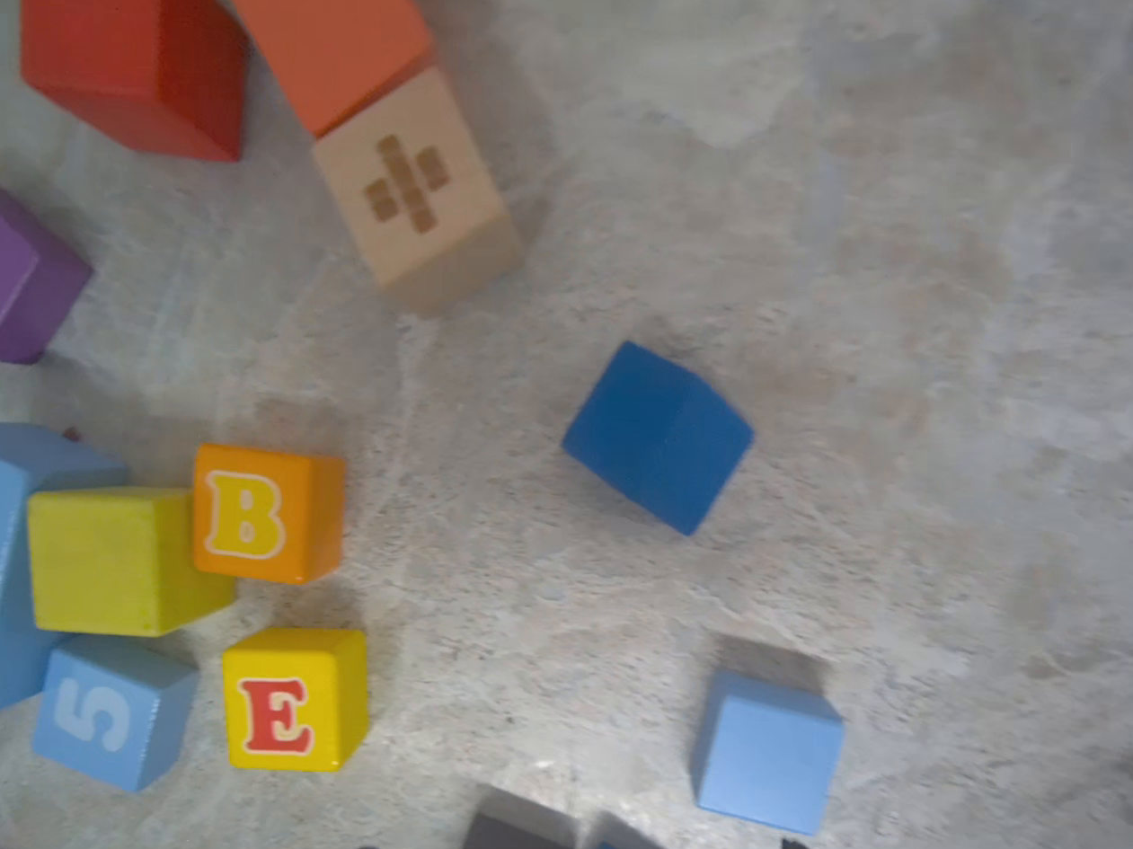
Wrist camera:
how wide would u say the blue block seen at [661, 437] is
(Unit: centimeters) Just the number.
3.8

